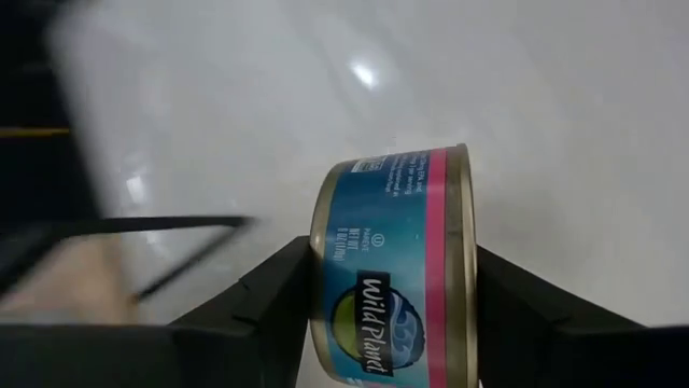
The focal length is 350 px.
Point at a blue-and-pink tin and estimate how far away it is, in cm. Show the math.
Position in the image: (396, 275)
Edge pixels: (316, 267), (476, 266)
Size in pixels = √((476 - 316)² + (267 - 266)²) = 160 px
Real size ≈ 4.0 cm
Depth = focal length × real size / size in pixels = 350 × 4.0 / 160 = 8.8 cm
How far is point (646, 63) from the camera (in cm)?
20.5
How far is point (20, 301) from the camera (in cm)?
20.7
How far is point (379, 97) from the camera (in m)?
0.276
